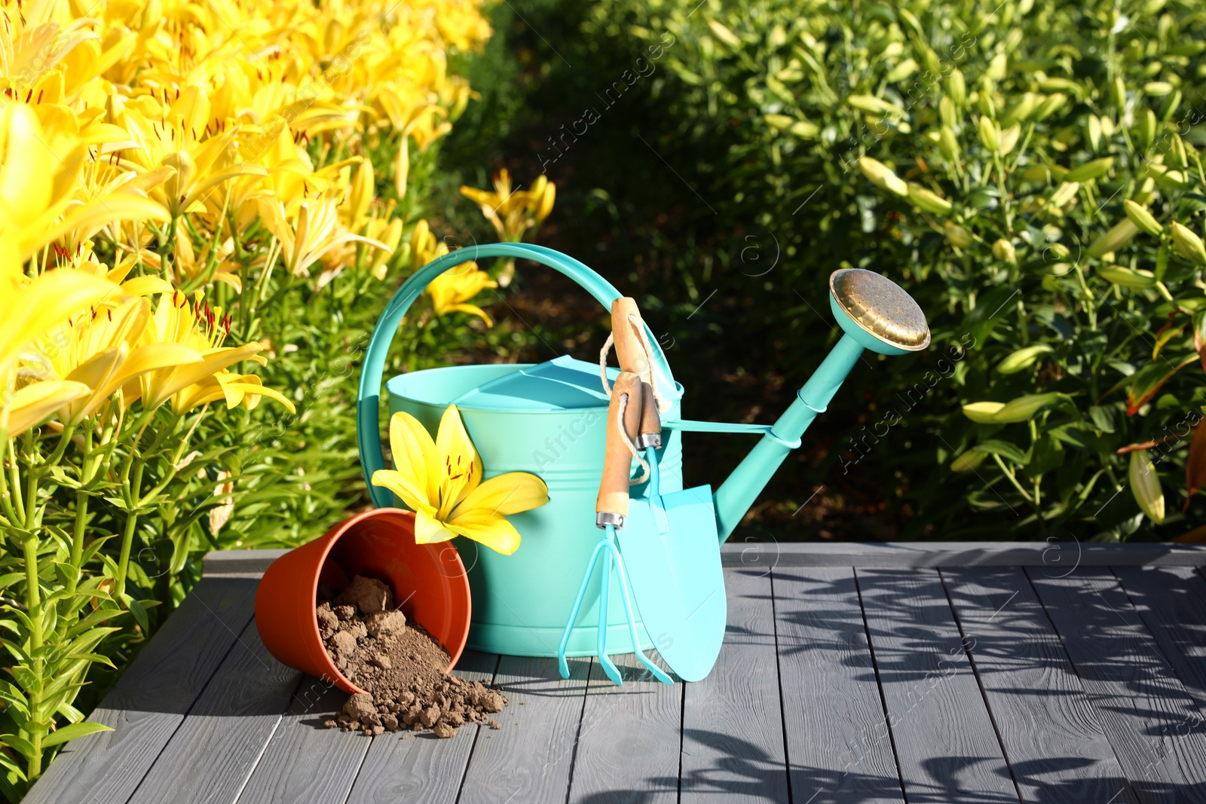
Prompt: How much is the width of the watering can handle near (409, 298)?
Response: 18.7 centimeters

Prompt: how wide would u say the terracotta flower pot near (369, 558) is
Response: 13.7 centimeters

Prompt: How wide is the garden trowel near (669, 536), so I know how far to open the claw?
Response: 5.9 centimeters

Prompt: How long is it, the garden trowel near (669, 536)?
Response: 24.6 centimeters

